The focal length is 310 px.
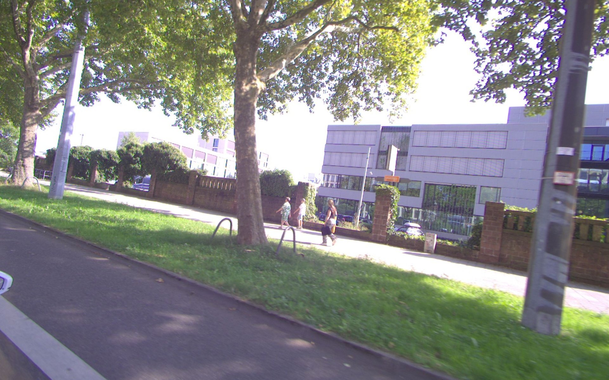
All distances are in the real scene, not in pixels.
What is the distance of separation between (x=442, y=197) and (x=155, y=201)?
127 ft

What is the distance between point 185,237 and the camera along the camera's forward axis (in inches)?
321

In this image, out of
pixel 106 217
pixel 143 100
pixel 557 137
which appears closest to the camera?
pixel 557 137

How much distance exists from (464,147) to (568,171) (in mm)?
44790

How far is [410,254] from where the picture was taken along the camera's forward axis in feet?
41.5

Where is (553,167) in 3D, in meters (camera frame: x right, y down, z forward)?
(3.93, -0.47, 4.98)

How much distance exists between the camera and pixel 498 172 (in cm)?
4259

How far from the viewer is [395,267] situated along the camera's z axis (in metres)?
8.39

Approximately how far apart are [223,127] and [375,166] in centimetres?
3340

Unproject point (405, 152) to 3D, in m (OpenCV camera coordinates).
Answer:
(15.74, -7.02, 49.40)

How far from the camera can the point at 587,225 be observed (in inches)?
458

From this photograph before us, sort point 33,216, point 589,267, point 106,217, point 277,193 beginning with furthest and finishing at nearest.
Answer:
point 277,193
point 589,267
point 106,217
point 33,216

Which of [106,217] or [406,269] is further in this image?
[106,217]

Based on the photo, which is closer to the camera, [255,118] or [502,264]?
[255,118]

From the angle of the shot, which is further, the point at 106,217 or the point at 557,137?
the point at 106,217

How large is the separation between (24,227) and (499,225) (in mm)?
15494

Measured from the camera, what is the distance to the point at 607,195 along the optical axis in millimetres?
38746

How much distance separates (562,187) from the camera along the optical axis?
4.88 m

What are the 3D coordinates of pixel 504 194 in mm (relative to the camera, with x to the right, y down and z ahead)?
(26577, -462, 41941)

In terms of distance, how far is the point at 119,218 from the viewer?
10398 mm

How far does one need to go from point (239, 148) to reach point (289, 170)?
1116 centimetres

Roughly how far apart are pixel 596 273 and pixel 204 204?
2060 cm

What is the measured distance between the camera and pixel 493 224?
1294 centimetres
